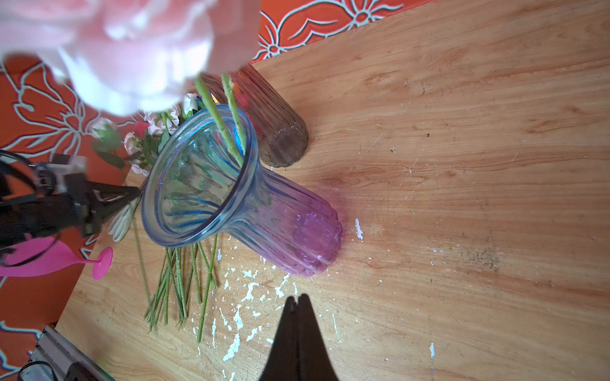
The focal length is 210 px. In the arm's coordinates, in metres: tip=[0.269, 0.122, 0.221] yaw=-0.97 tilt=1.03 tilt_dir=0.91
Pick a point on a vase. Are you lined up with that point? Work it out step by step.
Vase: pixel (206, 196)
Spot straight below the gripper: (373, 304)
Gap right in the image ≈ -0.097 m
Gap up in the image ≈ 0.079 m
Image right, in the arm's axes = (cos(yaw), sin(yaw)) = (cos(-0.97), sin(-0.97)) = (0.565, -0.825)
Image up, in the arm's axes = (-sin(yaw), cos(yaw)) = (0.825, 0.565)
Move = gap right × image right + gap up × image up = -0.097 × (0.565, -0.825) + 0.079 × (0.825, 0.565) = (0.010, 0.125) m
Target = tip + move = (0.269, 0.122) + (0.010, 0.125) = (0.279, 0.247) m
Distance to move = √(0.010² + 0.125²) = 0.125 m
Lined up (within 0.02 m)? 0.125 ≥ 0.02, so no
